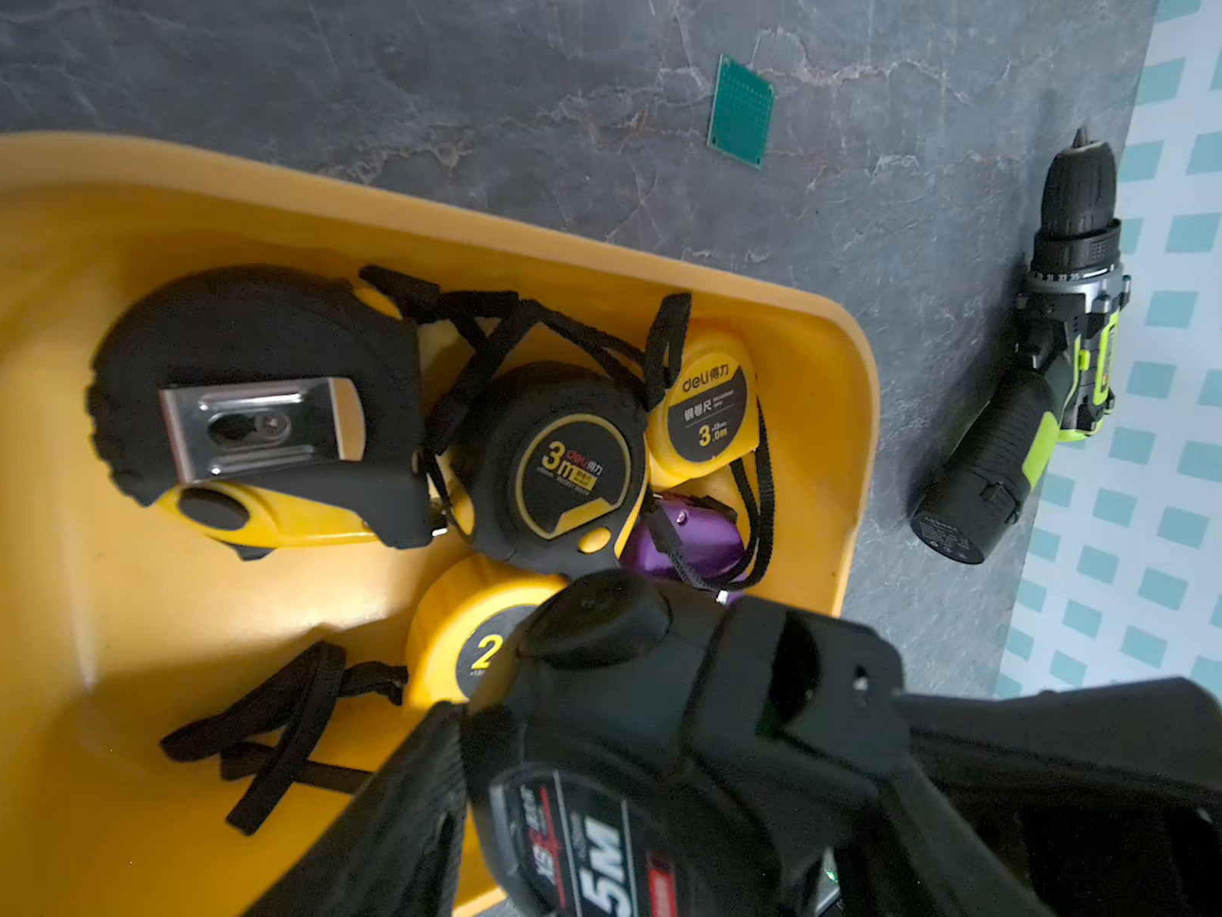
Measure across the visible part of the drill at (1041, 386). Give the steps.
True size ≈ 22.9 cm
Edge pixels: (973, 563), (1115, 199)
Apparent size = √((1115 − 973)² + (563 − 199)²) = 391 px
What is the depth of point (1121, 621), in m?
0.51
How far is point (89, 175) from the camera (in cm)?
7.3
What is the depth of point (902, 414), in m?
0.32
